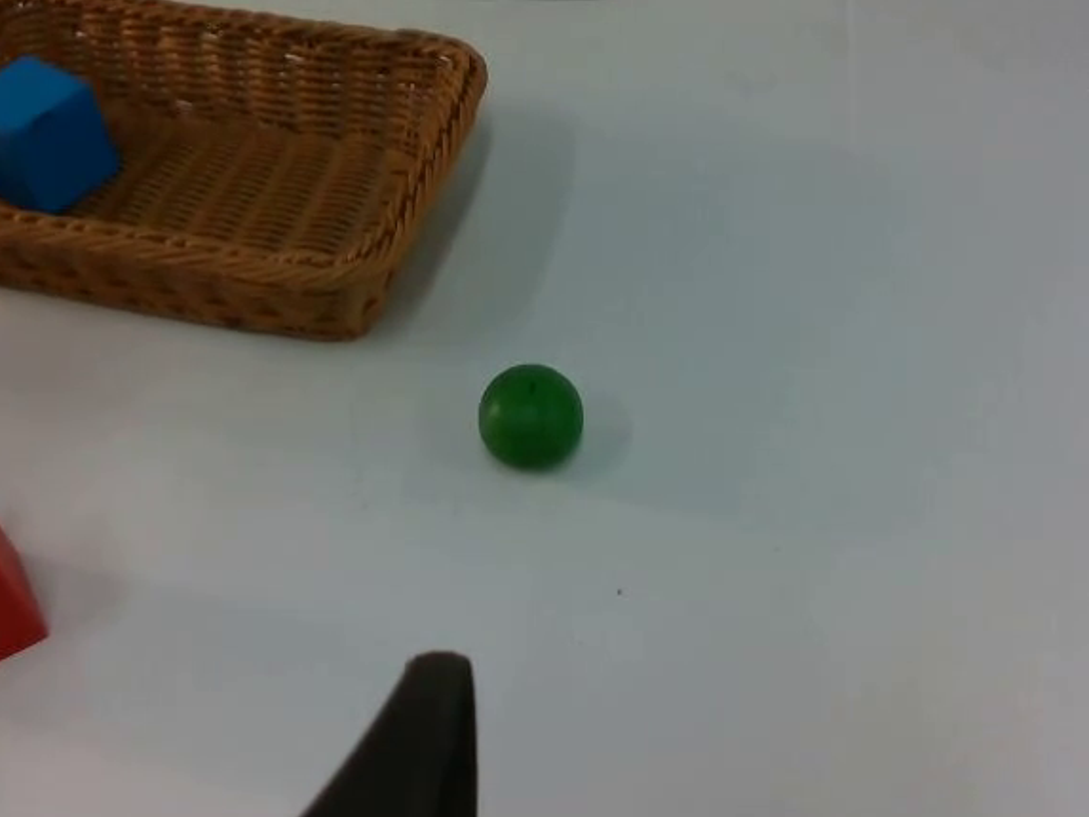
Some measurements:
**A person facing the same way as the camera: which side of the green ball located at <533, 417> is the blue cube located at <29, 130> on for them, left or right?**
left

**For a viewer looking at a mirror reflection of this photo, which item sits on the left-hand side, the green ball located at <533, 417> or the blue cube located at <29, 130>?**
the green ball

